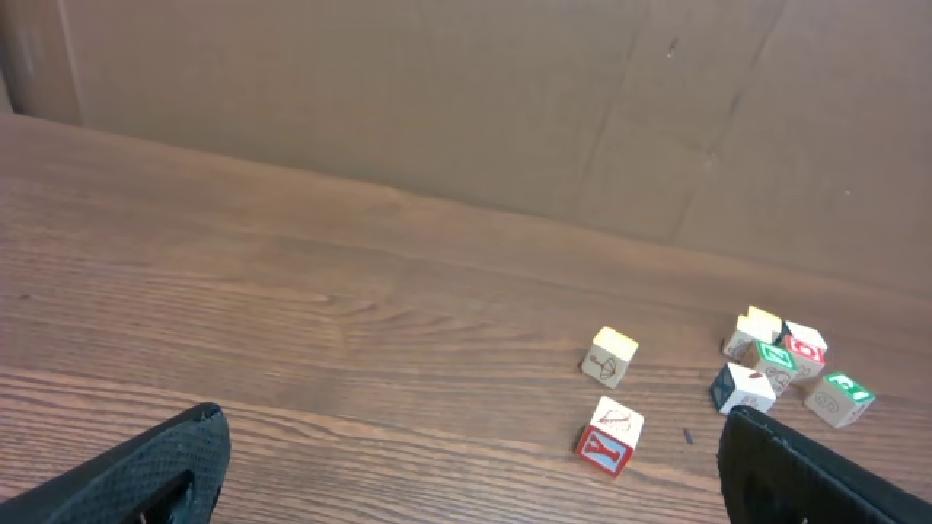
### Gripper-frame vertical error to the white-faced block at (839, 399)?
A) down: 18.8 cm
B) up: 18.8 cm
A

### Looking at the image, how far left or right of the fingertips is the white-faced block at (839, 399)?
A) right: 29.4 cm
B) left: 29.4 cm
A

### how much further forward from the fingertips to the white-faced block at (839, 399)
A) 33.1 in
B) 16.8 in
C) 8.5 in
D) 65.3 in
C

